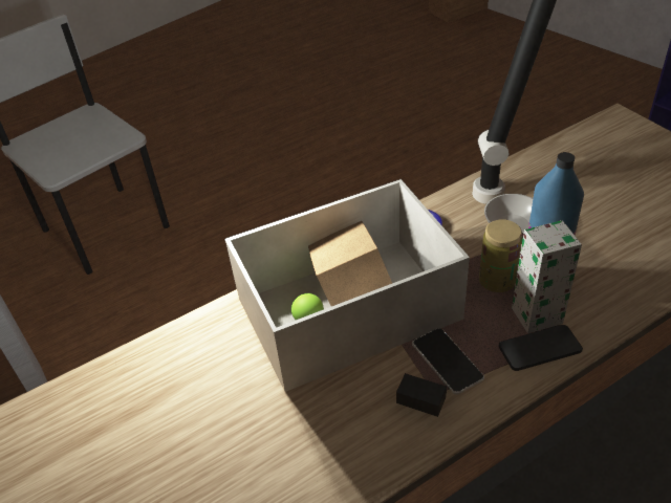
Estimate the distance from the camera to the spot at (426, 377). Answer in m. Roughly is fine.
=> 1.3 m
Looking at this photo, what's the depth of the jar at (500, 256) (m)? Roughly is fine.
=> 1.4 m
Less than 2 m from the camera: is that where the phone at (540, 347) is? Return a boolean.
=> True
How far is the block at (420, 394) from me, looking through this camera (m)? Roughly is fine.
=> 1.3 m
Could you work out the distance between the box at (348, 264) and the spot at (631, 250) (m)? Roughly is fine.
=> 0.6 m
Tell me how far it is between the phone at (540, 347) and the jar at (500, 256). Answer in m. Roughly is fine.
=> 0.2 m
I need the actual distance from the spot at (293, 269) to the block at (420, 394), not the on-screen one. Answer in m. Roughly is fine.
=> 0.4 m
